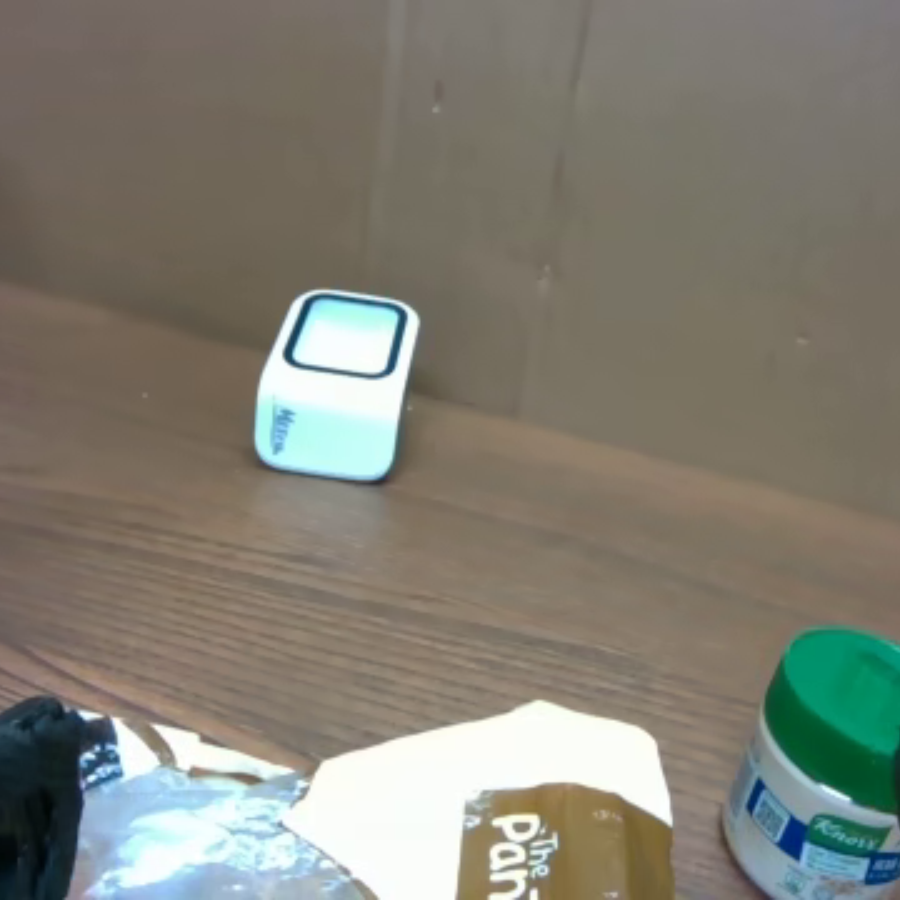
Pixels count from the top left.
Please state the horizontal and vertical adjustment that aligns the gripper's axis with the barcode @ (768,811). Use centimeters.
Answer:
9.0 centimeters right and 16.2 centimeters down.
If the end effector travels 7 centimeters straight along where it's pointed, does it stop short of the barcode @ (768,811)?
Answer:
Yes.
